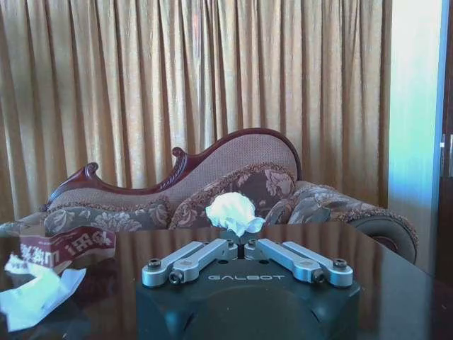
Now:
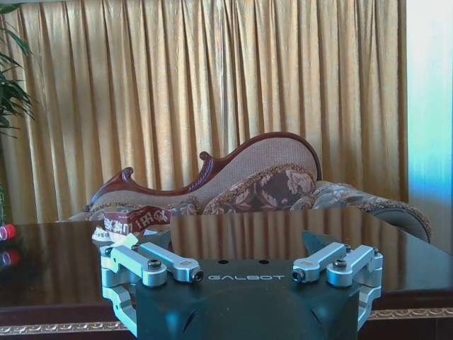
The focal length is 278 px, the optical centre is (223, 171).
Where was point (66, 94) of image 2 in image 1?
[23, 78]
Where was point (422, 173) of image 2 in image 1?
[402, 175]
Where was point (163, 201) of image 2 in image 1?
[130, 201]
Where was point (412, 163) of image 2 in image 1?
[392, 164]
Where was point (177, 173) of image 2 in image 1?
[149, 169]
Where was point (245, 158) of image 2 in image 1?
[221, 155]
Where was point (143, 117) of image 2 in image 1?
[112, 108]
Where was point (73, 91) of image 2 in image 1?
[32, 75]
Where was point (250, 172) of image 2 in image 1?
[227, 171]
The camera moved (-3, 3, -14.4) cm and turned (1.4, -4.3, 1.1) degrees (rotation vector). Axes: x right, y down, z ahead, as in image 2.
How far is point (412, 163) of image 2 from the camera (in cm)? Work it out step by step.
Match in image 1: (392, 164)
Lens distortion: small
With the camera's turn undone = (392, 164) rotated by (-1.4, 4.3, -1.1) degrees = (422, 167)
Shift in x = 422 - 412 = 10 px
Pixels from centre = 422 - 223 = 199 px
Depth = (focal length * move right - pixels from centre * move ahead) / shift = (278 * (-3) - 199 * (-14.4)) / 10 = (-834 - (-2865.6)) / 10 = 2031.6 / 10 = 203.2 cm
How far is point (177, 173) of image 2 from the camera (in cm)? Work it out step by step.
Match in image 1: (149, 169)
Lens distortion: small
With the camera's turn undone = (149, 169) rotated by (-1.4, 4.3, -1.1) degrees = (171, 177)
Shift in x = 171 - 177 = -6 px, too small to triangulate
Depth: about 251.6 cm
